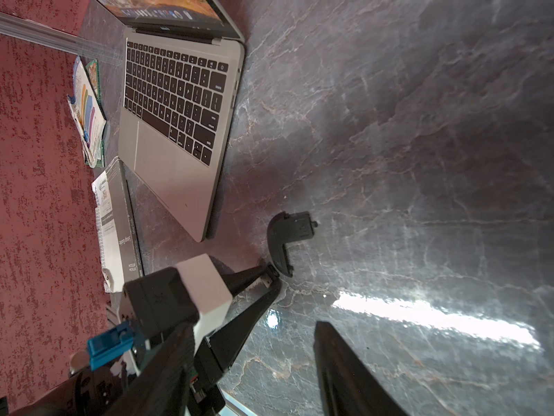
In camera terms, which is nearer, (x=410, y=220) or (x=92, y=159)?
(x=410, y=220)

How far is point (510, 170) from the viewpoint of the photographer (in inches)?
5.13

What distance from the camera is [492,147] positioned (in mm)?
133

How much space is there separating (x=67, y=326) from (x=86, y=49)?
27.10 inches

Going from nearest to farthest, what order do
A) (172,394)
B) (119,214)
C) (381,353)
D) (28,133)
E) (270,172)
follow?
(172,394) → (381,353) → (270,172) → (119,214) → (28,133)

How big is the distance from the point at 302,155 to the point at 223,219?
0.122 meters

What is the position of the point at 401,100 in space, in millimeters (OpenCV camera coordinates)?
(76, -62, 153)

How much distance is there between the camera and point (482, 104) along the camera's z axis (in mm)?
133

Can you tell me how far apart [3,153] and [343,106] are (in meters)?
0.796

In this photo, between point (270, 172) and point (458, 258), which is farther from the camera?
point (270, 172)

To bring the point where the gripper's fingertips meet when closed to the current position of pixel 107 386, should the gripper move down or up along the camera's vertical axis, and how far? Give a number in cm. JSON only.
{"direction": "down", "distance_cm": 6.4}

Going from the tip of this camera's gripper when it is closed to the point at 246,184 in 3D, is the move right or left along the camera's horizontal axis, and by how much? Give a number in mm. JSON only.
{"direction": "left", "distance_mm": 22}

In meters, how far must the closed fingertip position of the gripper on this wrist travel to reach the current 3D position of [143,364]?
0.081

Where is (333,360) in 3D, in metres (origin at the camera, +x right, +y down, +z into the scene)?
(0.018, 0.046, 0.079)

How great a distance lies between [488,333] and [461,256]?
40 mm

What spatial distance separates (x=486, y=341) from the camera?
0.144 meters

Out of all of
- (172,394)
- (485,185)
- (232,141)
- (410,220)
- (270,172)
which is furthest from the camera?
(232,141)

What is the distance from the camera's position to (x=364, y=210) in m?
0.175

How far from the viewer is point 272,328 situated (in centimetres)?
24.1

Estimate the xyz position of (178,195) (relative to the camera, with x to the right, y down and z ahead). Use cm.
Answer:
(-13.6, -1.6, 30.7)

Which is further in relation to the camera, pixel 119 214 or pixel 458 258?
pixel 119 214

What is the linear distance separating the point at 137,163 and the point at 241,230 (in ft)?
0.860

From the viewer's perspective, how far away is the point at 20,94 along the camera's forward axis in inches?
20.69

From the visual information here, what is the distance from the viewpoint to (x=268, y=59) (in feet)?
0.680

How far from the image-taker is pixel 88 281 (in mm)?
625

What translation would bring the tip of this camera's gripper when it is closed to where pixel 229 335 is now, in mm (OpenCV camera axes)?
(-27, 41, 80)

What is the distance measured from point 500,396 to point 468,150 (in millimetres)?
125
